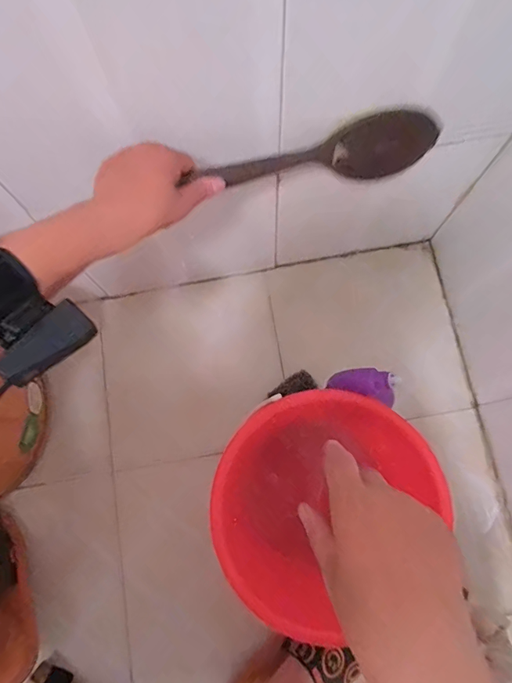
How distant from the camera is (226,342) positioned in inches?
31.52

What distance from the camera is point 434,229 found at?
0.753m

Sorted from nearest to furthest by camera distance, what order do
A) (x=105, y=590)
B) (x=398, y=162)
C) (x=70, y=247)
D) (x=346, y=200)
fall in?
(x=70, y=247), (x=398, y=162), (x=346, y=200), (x=105, y=590)

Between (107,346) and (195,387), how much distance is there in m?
0.171

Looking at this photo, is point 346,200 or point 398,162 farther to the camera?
point 346,200

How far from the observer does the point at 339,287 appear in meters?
0.785

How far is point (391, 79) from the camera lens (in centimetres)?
43.7

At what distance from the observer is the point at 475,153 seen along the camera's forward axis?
22.18 inches

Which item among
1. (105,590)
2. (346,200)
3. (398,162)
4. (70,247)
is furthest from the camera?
(105,590)

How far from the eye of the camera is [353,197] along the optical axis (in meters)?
0.616

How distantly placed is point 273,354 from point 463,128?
17.51 inches

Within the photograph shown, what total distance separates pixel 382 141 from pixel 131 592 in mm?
740

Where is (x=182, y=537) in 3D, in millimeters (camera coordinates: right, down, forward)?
(-126, 335, 752)

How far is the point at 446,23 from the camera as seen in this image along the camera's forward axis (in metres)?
0.397

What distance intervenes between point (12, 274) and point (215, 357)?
1.661 ft

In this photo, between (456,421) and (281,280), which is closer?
(456,421)

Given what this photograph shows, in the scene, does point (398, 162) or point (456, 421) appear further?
point (456, 421)

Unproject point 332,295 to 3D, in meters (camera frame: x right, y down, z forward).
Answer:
(0.136, -0.082, 0.786)

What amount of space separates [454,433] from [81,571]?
0.635m

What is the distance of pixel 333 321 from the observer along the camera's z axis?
783 millimetres

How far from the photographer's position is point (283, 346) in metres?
0.792

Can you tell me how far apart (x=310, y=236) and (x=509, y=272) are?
29.0 cm

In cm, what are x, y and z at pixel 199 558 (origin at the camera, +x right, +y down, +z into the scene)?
(-9.6, 36.8, 74.6)
